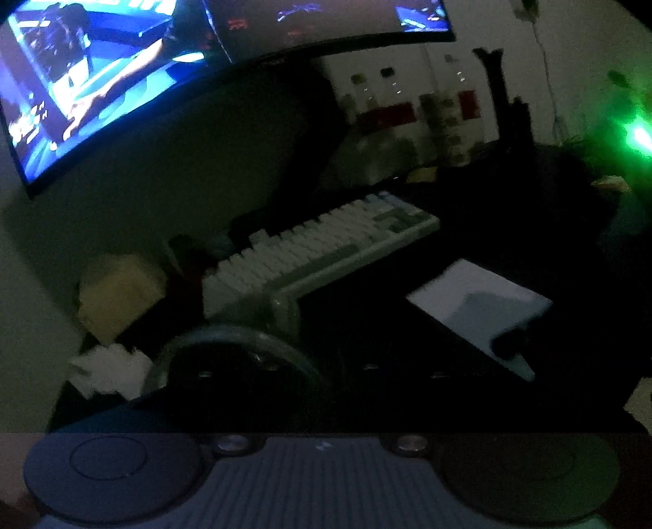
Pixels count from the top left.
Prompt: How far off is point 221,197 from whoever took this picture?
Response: Estimated at 0.544 m.

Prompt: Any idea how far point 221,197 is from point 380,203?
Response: Just about 0.300 m.

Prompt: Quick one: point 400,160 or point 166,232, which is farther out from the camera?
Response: Point 400,160.

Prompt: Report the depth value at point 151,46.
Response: Somewhere near 0.209 m.

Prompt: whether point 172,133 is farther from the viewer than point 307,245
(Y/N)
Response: Y

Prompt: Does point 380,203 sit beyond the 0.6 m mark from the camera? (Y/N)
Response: N

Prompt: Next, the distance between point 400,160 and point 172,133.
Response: My estimate is 0.492 m.

